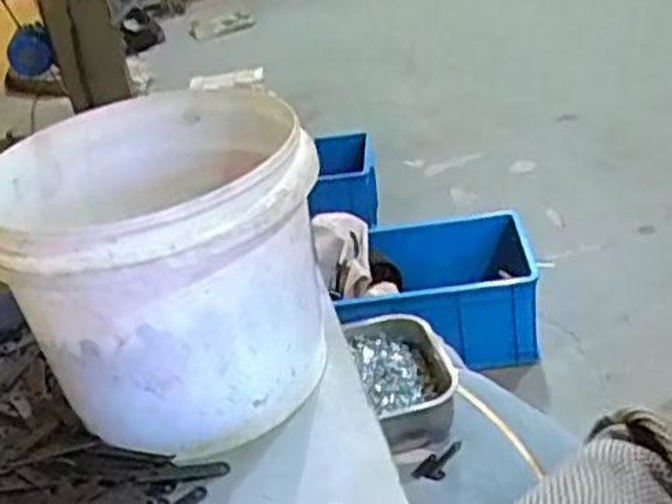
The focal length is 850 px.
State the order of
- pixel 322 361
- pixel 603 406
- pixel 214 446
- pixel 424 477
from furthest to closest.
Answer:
1. pixel 603 406
2. pixel 424 477
3. pixel 322 361
4. pixel 214 446

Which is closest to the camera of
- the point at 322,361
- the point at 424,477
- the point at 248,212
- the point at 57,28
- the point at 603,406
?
the point at 248,212

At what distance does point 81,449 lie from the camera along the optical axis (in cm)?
47.6

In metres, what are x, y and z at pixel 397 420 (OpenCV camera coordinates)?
(0.058, 0.160, 0.801)

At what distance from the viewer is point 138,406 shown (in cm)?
45.3

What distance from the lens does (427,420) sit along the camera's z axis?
0.811 m

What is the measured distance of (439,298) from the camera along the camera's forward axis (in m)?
1.712

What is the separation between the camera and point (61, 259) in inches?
15.64

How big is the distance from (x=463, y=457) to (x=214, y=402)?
0.406m

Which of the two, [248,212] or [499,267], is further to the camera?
[499,267]

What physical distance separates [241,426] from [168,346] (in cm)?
7.1

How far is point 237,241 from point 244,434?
0.122 meters

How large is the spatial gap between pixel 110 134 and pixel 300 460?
24.2cm

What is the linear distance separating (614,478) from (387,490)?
0.514 ft

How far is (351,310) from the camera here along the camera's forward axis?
1705 mm

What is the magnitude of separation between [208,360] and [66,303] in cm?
7.9

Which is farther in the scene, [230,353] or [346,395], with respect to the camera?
[346,395]

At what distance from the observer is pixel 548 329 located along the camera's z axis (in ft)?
6.118

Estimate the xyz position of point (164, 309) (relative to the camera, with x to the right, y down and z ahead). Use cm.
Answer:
(-8.5, 2.8, 41.7)

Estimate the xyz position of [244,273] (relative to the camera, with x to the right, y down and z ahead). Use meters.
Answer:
(-0.047, 0.011, 0.429)

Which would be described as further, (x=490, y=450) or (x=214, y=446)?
(x=490, y=450)

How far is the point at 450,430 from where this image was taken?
816mm

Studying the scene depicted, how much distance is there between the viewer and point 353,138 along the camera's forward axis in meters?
2.419
